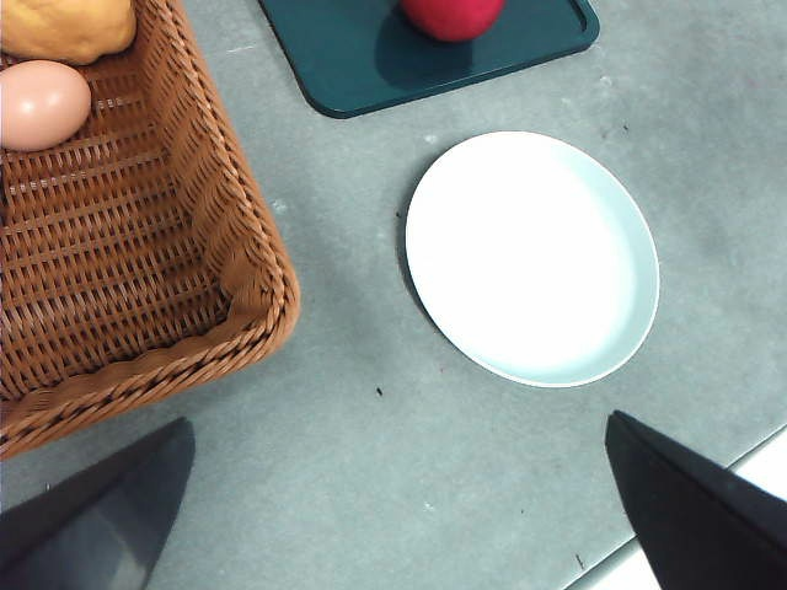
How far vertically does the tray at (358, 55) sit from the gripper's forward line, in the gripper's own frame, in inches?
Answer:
3.6 in up
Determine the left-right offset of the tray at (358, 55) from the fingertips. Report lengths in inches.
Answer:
1.3 in to the left
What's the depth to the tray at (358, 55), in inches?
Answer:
16.3 in
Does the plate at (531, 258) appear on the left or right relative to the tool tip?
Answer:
right
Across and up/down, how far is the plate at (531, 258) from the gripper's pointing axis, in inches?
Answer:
3.5 in to the right; 1.7 in down
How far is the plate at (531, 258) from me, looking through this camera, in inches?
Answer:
15.5 in
